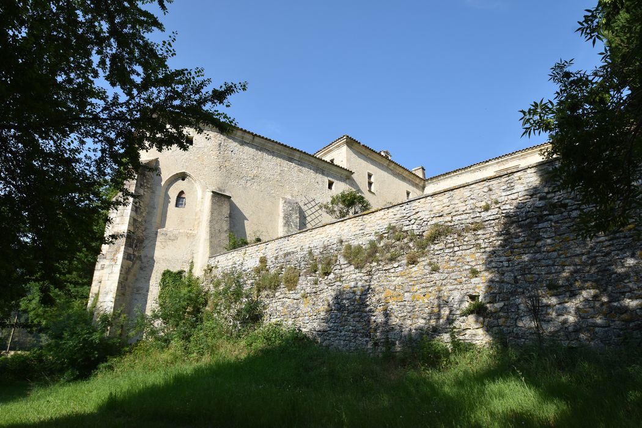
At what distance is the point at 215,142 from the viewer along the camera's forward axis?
60.3 feet

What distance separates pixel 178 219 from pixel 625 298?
15.8 metres

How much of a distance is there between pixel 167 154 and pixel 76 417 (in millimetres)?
12975

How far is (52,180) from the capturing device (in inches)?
197

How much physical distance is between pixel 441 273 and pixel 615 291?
3256 mm

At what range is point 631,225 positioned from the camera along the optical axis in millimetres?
6488

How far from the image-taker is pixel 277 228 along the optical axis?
64.2ft

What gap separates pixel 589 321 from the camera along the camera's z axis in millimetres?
6402

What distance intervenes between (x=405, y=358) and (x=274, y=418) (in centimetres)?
368

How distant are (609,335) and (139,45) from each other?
9452 millimetres

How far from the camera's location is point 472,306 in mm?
7781

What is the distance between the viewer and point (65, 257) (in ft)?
18.4

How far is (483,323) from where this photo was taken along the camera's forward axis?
7551mm

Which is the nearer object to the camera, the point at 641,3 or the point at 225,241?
the point at 641,3

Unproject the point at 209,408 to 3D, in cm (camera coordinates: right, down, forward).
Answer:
(-194, 338, 626)

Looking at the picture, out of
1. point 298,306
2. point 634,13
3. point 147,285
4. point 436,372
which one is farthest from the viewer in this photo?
point 147,285

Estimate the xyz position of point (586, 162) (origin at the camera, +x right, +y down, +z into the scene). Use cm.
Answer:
(358, -70, 486)

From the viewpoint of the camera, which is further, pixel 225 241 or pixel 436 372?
pixel 225 241

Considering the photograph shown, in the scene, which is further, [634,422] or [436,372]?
[436,372]

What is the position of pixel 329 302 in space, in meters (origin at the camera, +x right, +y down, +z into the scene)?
(0.26, 2.61, 10.65)

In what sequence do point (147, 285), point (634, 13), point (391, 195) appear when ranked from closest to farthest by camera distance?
point (634, 13)
point (147, 285)
point (391, 195)

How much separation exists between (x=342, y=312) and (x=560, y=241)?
222 inches

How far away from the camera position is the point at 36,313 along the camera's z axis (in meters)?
18.4
